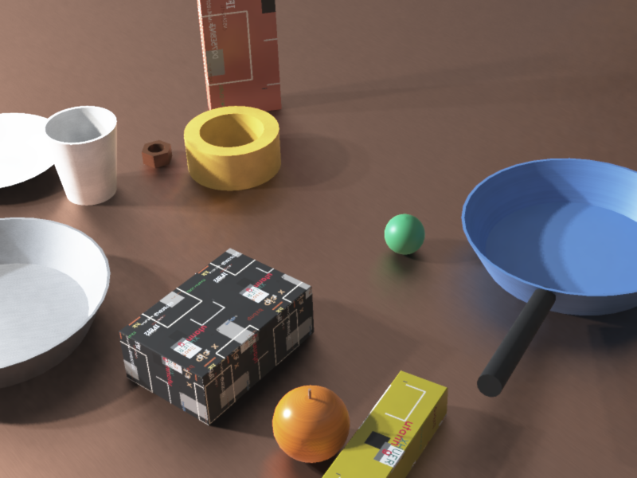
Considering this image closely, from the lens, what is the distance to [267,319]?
1.02 metres

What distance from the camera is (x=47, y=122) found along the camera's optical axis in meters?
1.25

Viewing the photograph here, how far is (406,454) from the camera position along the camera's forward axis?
923 millimetres

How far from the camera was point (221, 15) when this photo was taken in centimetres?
134.4

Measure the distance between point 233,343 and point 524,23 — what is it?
2.721 ft

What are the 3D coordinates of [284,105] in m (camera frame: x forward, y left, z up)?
(1.447, 0.044, 0.173)

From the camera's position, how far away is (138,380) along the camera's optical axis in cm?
103.5

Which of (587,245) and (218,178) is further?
(218,178)

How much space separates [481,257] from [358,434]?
263 mm

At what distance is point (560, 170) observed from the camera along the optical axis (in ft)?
4.08

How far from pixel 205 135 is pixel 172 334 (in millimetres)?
388

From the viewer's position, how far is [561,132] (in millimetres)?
1372

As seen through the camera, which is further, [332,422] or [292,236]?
[292,236]

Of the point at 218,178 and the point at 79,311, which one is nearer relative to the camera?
the point at 79,311

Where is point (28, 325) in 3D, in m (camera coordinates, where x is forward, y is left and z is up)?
(1.107, 0.289, -0.086)

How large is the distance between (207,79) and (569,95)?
467mm

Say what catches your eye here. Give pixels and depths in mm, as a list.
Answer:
- cup (87, 159): 1233 mm

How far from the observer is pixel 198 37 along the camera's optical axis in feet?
5.29
